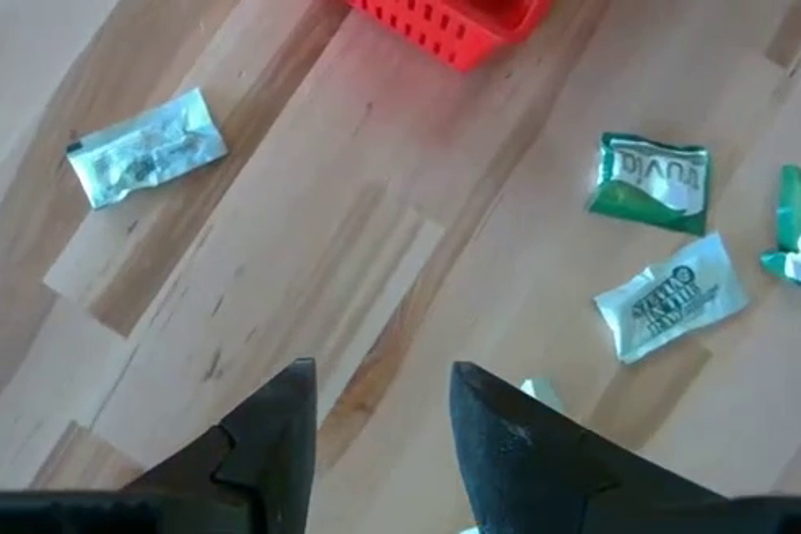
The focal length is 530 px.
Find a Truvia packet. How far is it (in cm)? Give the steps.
Location: (655, 173)
Opposite edges: (598, 171), (707, 192)
Size in the image = sqrt((707 - 598)**2 + (192 - 171)**2) = 111 px
Real size ~ 4.9 cm
Distance = focal length * real size / size in the image = 530 * 4.9 / 111 = 23.4 cm
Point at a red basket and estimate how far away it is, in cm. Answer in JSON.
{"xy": [459, 30], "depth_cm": 18.8}
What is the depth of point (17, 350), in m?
0.22
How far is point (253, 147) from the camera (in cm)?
22.7
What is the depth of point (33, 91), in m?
0.23
